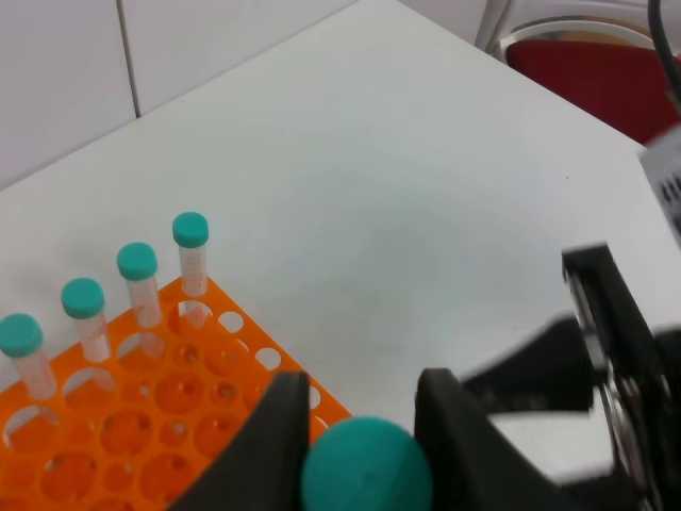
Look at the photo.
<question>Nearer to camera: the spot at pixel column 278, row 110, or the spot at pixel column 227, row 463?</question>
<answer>The spot at pixel column 227, row 463.</answer>
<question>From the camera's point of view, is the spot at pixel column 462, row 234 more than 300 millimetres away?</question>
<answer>Yes.</answer>
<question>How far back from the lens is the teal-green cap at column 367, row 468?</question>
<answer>101 millimetres.</answer>
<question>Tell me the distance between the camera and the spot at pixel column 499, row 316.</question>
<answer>491 millimetres.</answer>
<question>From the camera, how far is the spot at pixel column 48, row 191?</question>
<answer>495 millimetres.</answer>
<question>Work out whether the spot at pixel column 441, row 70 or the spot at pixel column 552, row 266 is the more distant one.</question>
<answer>The spot at pixel column 441, row 70.</answer>
